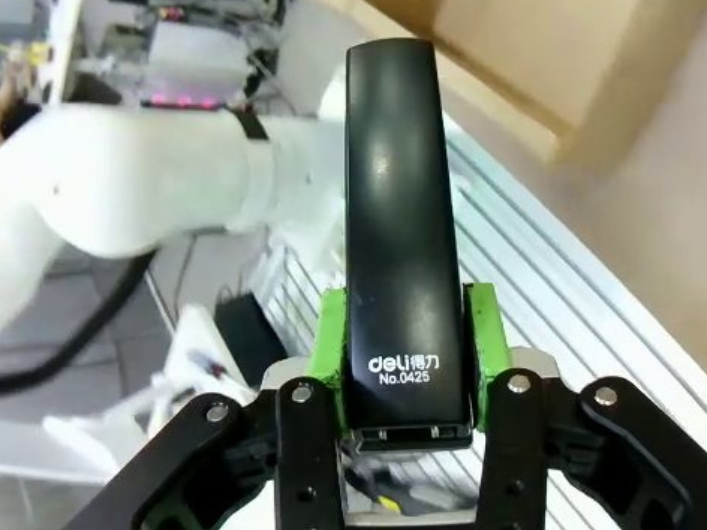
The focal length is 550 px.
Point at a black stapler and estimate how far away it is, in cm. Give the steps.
Pixel: (391, 190)
Edge pixels: (347, 247), (456, 243)
Apparent span = sqrt((456 - 347)**2 + (247 - 243)**2) = 109 px
Real span ~ 2.7 cm
Distance from the camera = focal length * real span / apparent span = 550 * 2.7 / 109 = 13.6 cm
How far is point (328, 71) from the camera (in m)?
1.934
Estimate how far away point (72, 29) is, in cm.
166.0
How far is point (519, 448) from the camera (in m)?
0.088
